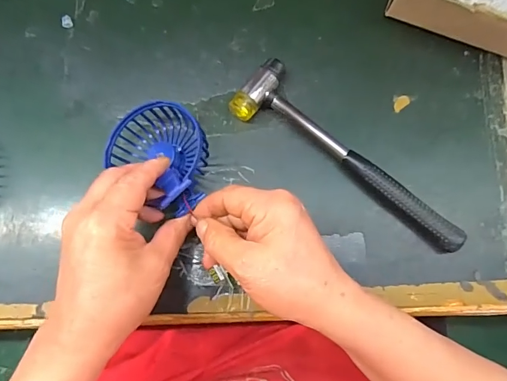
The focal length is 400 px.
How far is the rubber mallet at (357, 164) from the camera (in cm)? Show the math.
Endpoints: (256, 71), (451, 252)
Actual span: about 23.9 cm
Span in the image = sqrt((451 - 256)^2 + (252 - 71)^2) = 266 px
Depth = focal length * actual span / span in the image = 400 * 23.9 / 266 = 35.9 cm
